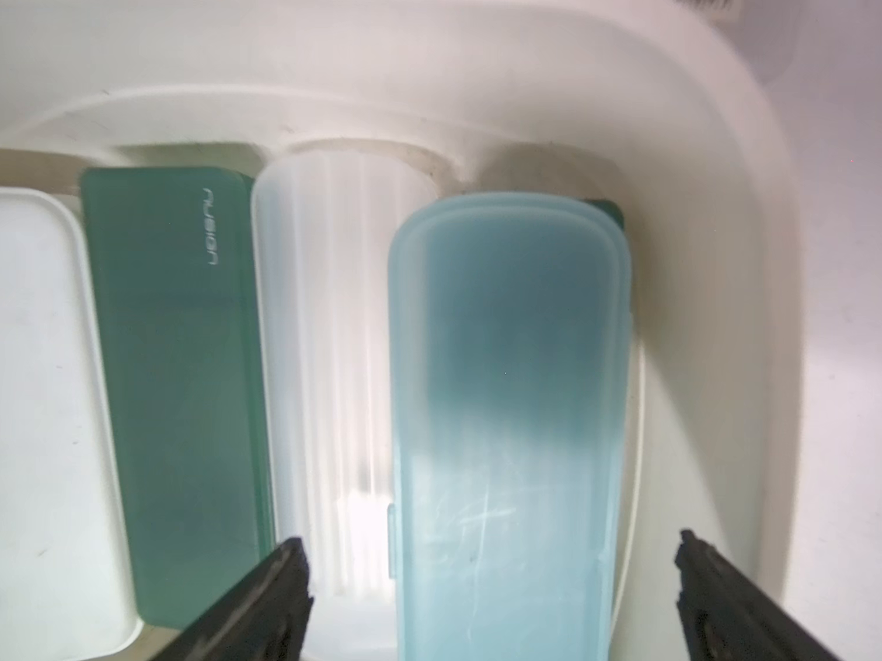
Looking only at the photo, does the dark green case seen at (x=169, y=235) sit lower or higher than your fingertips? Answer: In the photo, the dark green case seen at (x=169, y=235) appears higher than the fingertips.
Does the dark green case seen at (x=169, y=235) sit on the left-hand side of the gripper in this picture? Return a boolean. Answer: true
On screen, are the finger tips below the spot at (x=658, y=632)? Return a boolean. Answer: False.
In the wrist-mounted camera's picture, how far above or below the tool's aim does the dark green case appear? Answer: Roughly 53 millimetres up.
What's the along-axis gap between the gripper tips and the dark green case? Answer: 91 millimetres or so.
